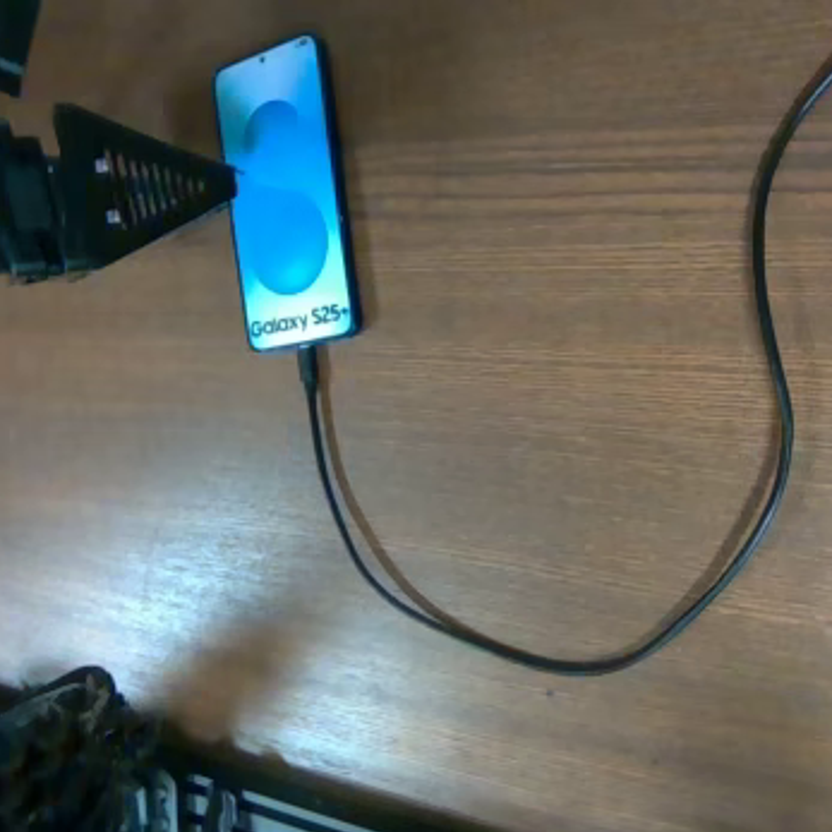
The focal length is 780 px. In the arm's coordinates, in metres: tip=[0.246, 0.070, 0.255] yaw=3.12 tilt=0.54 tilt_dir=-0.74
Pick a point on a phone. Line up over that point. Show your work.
Phone: at (281, 152)
Where the gripper would land: (756, 463)
Gap right in the image ≈ -0.247 m
Gap up in the image ≈ 0.156 m
Image right, in the arm's axes = (cos(yaw), sin(yaw)) = (cos(3.12), sin(3.12)) = (-1.000, 0.022)
Image up, in the arm's axes = (-sin(yaw), cos(yaw)) = (-0.022, -1.000)
Move = gap right × image right + gap up × image up = -0.247 × (-1.000, 0.022) + 0.156 × (-0.022, -1.000) = (0.244, -0.161) m
New position = tip + move = (0.246, 0.070) + (0.244, -0.161) = (0.490, -0.091) m
Length of the move = √(0.244² + (-0.161)²) = 0.292 m
Lined up before moving (within 0.02 m)? 0.292 ≥ 0.02, so no
